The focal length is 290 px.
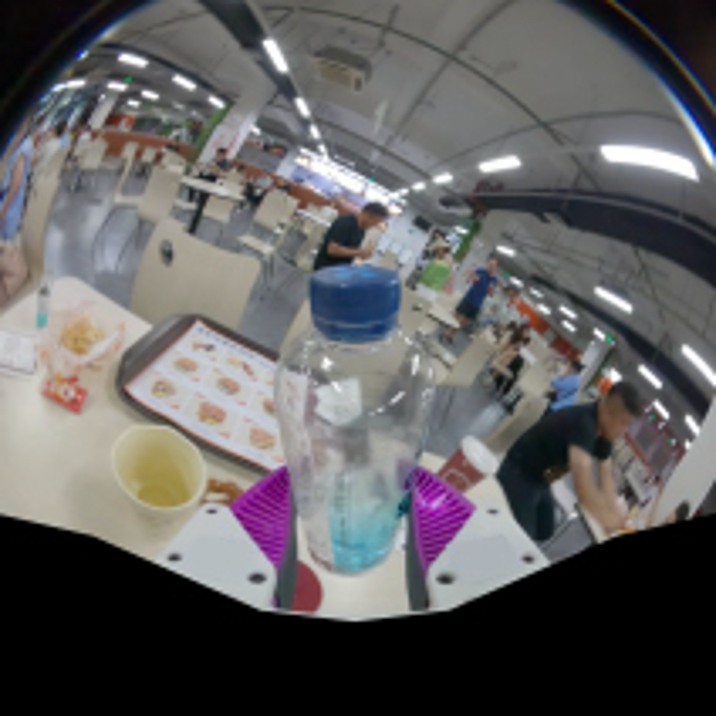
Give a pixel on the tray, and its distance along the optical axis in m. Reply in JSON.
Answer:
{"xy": [207, 386], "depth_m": 0.420}

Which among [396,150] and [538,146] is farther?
[396,150]

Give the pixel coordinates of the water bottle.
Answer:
(349,410)

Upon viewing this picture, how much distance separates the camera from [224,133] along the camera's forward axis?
4382mm

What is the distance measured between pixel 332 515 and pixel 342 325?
0.243 ft

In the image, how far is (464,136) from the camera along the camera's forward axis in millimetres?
3607

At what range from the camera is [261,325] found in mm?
2379

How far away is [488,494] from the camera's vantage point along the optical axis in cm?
58.8

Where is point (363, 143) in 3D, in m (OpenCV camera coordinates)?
(0.128, -5.104, 5.662)

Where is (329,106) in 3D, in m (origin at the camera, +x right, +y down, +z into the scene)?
(-0.578, -5.119, 4.301)

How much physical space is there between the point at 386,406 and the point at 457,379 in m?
1.952

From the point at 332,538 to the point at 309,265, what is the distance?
2816mm

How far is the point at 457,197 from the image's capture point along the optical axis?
6.088 m

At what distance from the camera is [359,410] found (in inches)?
3.26

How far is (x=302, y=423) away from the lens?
0.087 m

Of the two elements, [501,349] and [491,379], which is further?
[491,379]

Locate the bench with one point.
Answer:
(45,457)

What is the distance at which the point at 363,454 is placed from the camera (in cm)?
8.7

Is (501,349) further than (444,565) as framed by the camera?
Yes

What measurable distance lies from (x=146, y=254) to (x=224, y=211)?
258.5 cm
